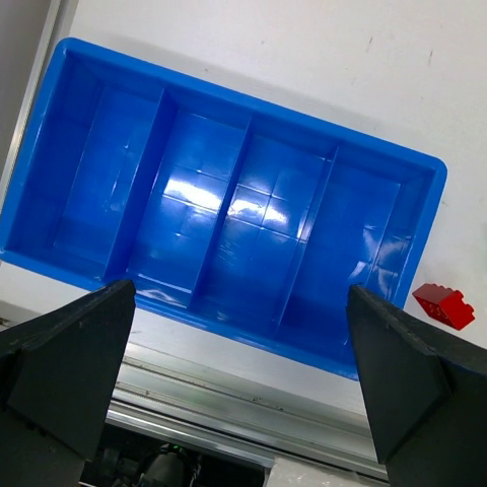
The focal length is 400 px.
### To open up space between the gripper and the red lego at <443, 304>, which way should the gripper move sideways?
left

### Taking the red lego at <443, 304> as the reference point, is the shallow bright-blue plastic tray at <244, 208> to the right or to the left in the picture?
left

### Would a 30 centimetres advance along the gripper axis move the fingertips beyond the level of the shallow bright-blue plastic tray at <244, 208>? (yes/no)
yes

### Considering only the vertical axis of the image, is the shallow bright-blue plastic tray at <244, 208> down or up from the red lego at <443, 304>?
up

